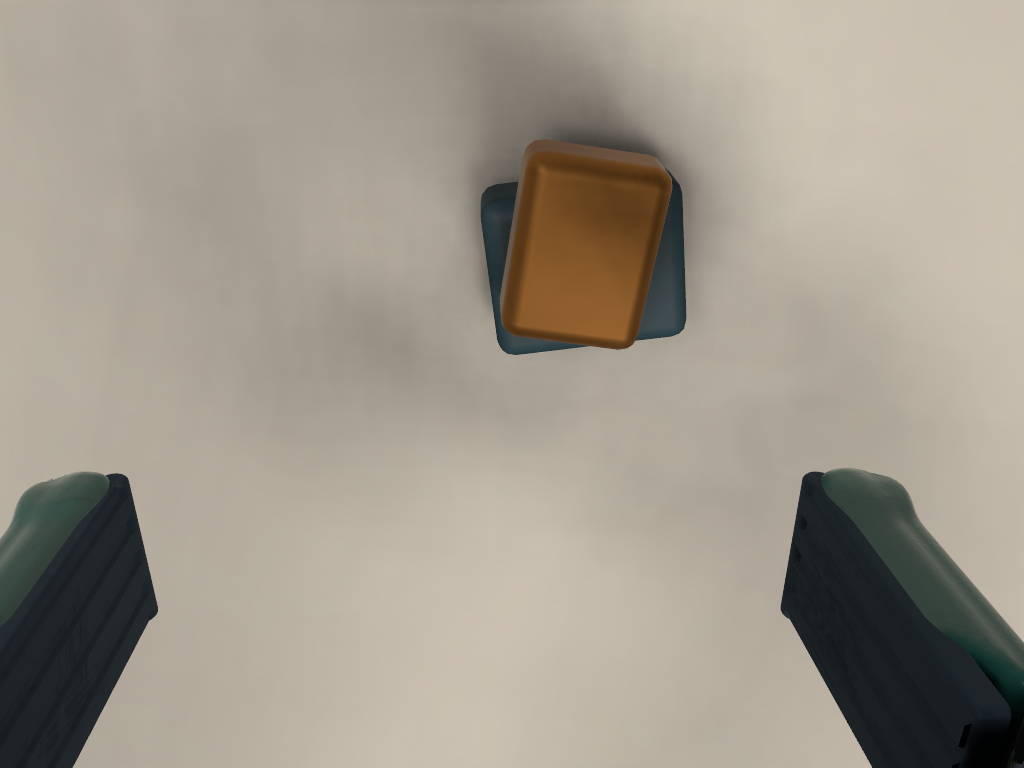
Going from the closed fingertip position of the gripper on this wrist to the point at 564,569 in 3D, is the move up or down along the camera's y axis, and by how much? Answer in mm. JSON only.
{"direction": "down", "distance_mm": 32}

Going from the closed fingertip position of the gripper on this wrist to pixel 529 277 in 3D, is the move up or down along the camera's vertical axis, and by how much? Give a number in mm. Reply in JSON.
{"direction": "up", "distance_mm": 44}

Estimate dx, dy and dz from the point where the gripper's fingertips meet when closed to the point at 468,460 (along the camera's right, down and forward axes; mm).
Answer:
(-7, -1, 117)

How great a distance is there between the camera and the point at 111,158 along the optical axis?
0.212 metres

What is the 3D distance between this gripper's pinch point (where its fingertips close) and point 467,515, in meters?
0.126

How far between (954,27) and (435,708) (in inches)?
9.33

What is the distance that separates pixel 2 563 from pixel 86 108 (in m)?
0.133

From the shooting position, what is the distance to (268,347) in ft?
0.769

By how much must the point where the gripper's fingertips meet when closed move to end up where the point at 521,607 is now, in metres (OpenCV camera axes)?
(0.008, 0.045, 0.141)

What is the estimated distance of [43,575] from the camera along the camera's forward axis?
0.108 metres

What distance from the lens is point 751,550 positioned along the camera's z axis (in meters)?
0.268

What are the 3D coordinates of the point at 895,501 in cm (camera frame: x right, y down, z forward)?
(5.0, 1.5, 12.0)

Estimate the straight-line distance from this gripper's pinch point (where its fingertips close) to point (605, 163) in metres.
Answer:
0.083

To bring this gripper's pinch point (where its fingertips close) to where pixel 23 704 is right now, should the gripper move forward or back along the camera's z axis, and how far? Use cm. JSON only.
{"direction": "back", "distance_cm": 3.4}

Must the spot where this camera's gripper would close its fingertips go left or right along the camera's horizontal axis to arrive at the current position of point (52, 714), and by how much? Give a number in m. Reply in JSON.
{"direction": "left", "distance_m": 0.048}

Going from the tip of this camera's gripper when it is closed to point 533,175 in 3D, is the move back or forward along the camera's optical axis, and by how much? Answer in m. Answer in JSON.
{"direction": "forward", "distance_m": 0.045}

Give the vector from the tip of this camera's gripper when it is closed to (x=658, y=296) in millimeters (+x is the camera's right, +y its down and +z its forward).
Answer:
(39, -42, 76)

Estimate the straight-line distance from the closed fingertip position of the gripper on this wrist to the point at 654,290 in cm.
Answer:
9.4

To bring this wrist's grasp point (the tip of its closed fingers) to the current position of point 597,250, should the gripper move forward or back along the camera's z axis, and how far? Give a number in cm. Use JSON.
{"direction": "forward", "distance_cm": 5.1}

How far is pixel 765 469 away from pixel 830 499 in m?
0.137
